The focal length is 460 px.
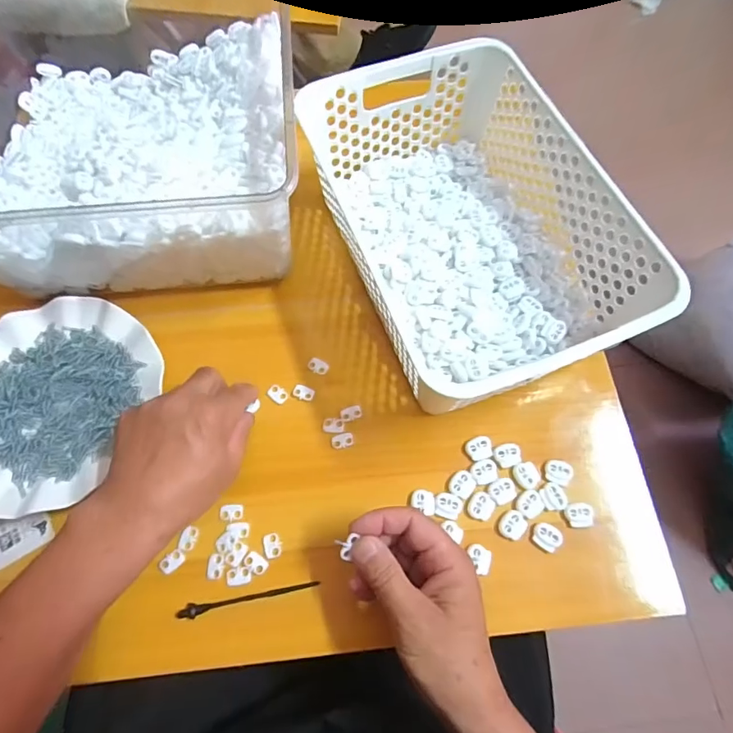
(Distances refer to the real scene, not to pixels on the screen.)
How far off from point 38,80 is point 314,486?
51.8 centimetres

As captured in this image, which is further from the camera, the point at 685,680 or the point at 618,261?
the point at 685,680

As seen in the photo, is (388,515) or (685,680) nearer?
(388,515)

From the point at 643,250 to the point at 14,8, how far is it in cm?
77.2

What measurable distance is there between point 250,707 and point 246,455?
0.714ft

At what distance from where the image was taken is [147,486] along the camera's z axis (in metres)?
0.302

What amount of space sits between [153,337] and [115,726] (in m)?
0.323

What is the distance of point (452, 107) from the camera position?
0.471 meters

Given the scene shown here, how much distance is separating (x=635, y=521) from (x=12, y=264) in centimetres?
55.0

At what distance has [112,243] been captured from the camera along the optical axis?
366mm

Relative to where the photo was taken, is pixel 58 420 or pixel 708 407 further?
pixel 708 407

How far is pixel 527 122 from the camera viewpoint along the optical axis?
0.420 meters

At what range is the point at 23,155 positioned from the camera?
43.1 cm

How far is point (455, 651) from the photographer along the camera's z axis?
27.3 cm

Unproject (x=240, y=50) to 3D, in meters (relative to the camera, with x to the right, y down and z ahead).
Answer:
(-0.126, -0.315, 0.463)

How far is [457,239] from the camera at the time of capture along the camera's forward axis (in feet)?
1.436

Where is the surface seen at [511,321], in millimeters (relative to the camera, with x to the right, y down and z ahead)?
(128, -40, 412)

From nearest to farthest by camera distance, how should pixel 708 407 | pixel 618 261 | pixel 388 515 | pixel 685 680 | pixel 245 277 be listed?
pixel 388 515 → pixel 618 261 → pixel 245 277 → pixel 685 680 → pixel 708 407

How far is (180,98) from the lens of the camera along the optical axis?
19.07 inches

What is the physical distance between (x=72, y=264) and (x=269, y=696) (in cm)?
42.5

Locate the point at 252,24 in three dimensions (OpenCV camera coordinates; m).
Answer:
(-0.114, -0.343, 0.465)

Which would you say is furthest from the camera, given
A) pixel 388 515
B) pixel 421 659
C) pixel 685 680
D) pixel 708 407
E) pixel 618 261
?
pixel 708 407

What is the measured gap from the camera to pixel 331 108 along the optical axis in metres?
0.423
